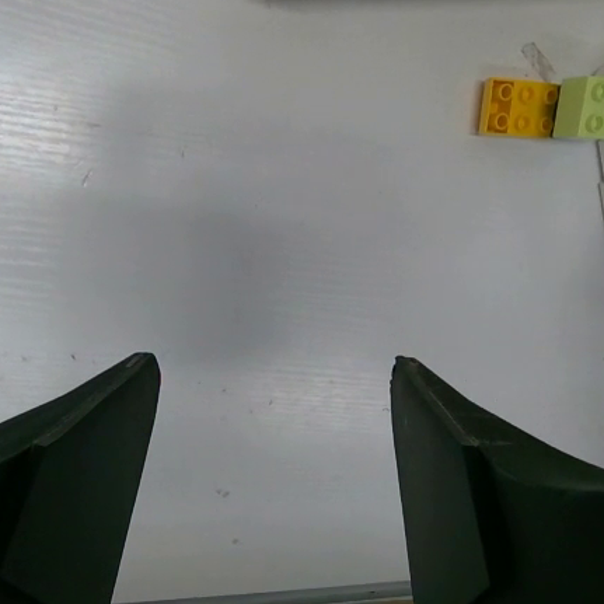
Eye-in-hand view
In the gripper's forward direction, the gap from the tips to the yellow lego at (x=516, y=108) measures 21 cm.
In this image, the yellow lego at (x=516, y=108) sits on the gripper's right.
